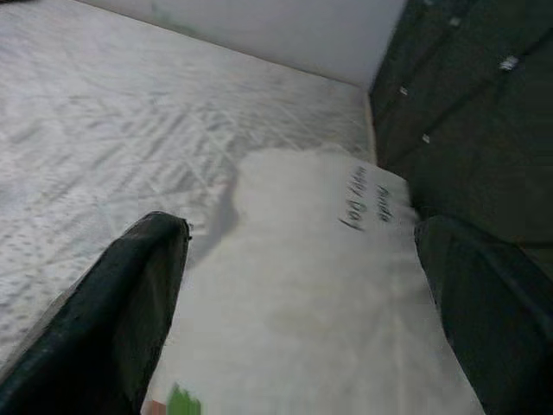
1. Find the depth of the point at column 442, row 111. A rough figure will do.
60 cm
2. Find the depth of the point at column 494, row 268. A rough figure will do.
7 cm
3. Find the depth of the point at column 107, row 100. A rough figure will do.
84 cm
